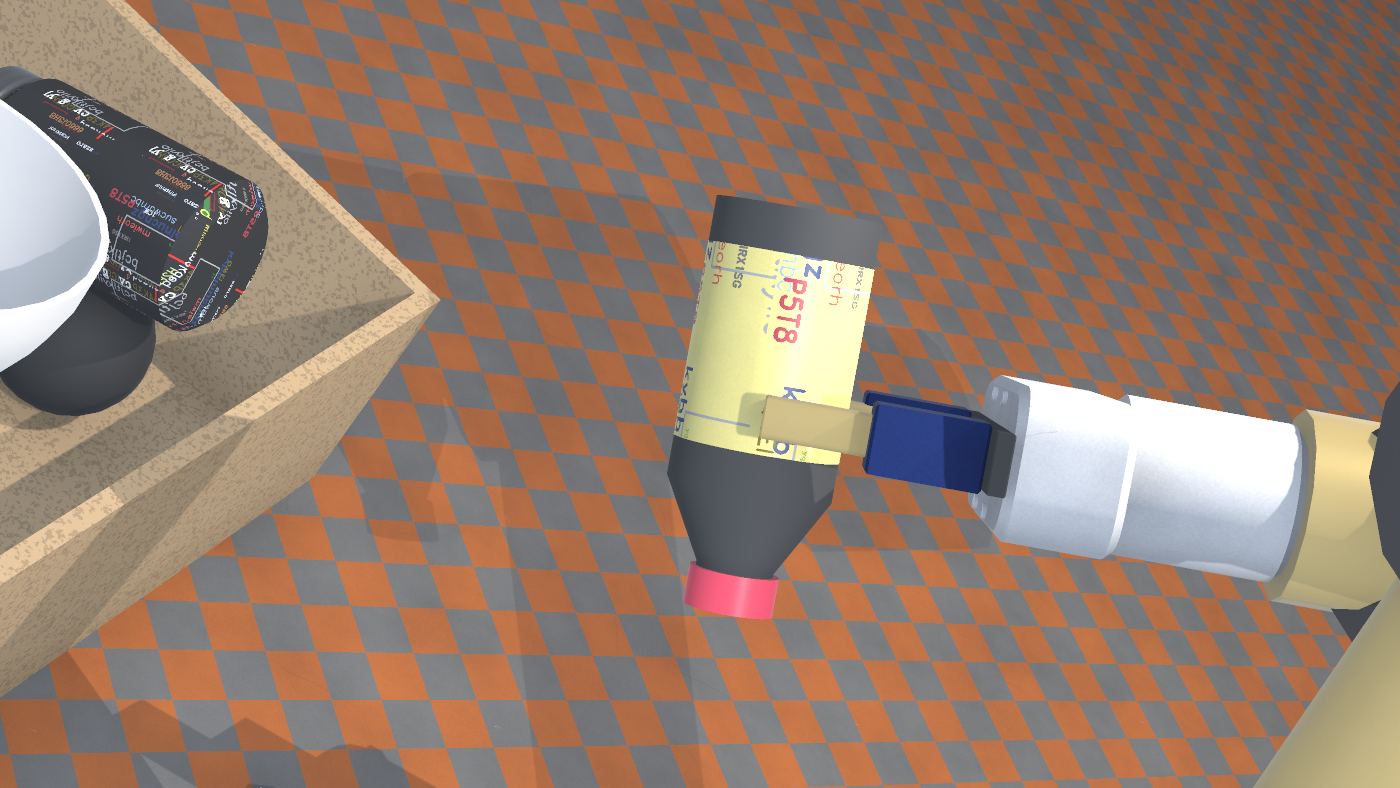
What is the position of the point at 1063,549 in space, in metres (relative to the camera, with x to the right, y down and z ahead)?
(0.111, 0.048, 0.734)

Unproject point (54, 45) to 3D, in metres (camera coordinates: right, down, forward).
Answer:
(-0.274, -0.148, 1.017)

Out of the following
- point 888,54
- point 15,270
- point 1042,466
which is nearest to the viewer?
point 1042,466

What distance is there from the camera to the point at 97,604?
903 millimetres

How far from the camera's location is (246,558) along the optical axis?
100.3 centimetres

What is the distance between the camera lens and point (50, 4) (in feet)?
3.31

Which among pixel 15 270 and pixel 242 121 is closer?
pixel 15 270

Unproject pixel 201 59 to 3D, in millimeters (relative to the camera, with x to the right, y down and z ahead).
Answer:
(-251, -168, 1206)

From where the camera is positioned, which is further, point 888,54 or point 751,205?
point 888,54

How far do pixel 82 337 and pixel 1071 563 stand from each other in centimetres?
61.0

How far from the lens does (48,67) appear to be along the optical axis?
1.02 m

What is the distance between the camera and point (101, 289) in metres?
0.93

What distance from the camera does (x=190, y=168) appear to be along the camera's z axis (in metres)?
0.92

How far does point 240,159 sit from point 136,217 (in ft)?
0.32

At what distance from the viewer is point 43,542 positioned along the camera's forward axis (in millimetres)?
790

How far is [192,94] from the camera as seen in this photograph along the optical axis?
99.4 cm

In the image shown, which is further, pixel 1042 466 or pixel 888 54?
pixel 888 54

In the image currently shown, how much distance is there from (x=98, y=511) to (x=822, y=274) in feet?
0.85

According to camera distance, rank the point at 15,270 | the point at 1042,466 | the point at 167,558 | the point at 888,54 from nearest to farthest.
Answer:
the point at 1042,466
the point at 15,270
the point at 167,558
the point at 888,54

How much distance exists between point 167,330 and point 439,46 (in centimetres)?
33.8

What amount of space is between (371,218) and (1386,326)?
35.08 inches

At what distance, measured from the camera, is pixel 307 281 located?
1.00m

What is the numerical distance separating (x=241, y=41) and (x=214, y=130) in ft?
0.83
